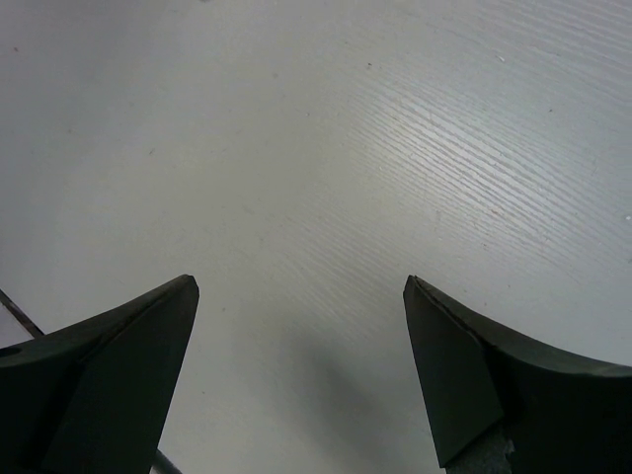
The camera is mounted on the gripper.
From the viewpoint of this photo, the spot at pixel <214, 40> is 0.301m away.
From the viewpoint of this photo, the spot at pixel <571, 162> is 0.223m away.
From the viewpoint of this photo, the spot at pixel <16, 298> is 0.369m away.
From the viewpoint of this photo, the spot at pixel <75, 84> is 0.347m away.
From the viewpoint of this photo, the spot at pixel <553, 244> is 0.226m away.
